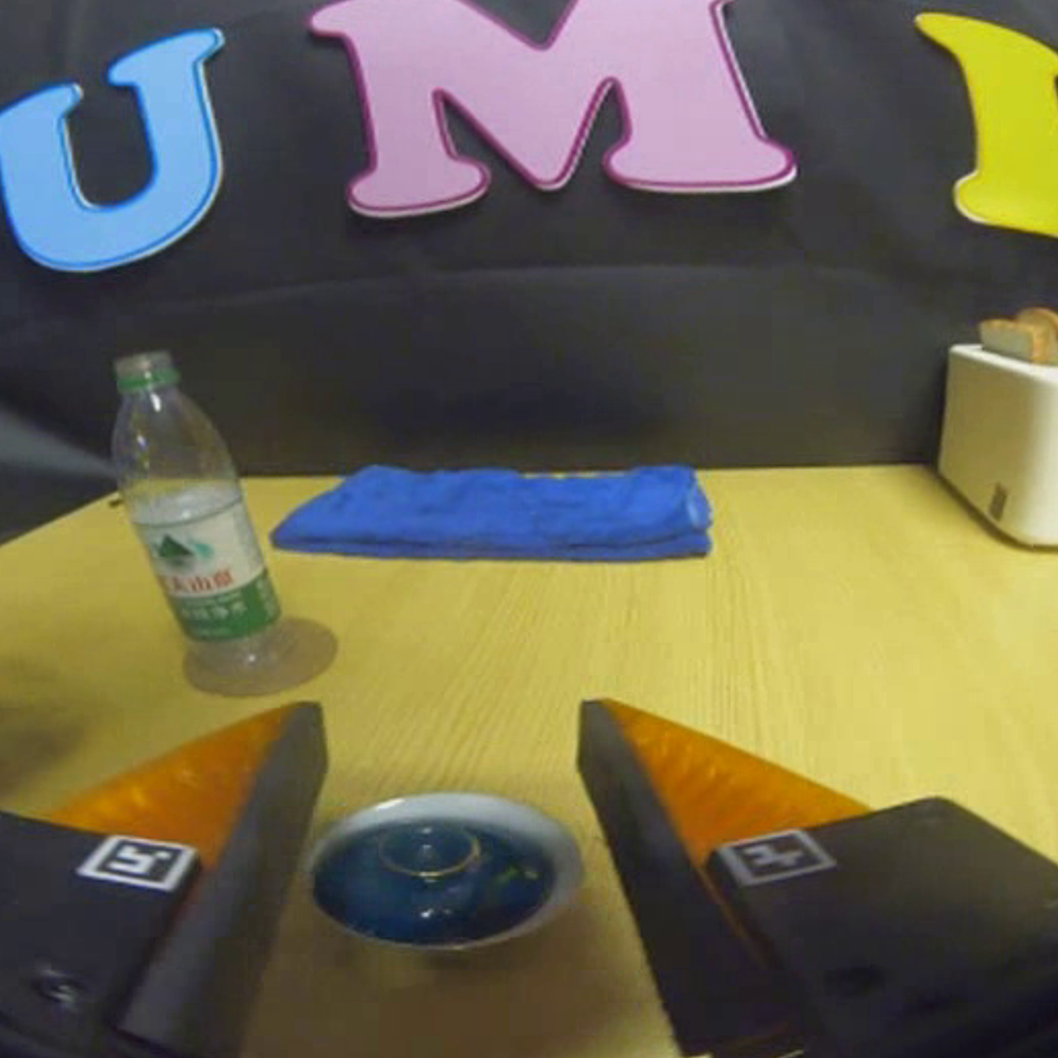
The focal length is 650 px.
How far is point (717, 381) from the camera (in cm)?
58.0
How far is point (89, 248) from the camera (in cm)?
59.3
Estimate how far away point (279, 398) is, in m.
0.66
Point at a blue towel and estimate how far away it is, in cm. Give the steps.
Location: (486, 510)
Edge pixels: (293, 513), (711, 513)
Size in the image = 711 - 293 = 418 px
True size ≈ 36.3 cm
Distance = focal length · true size / size in the image = 650 · 36.3 / 418 = 56.4 cm
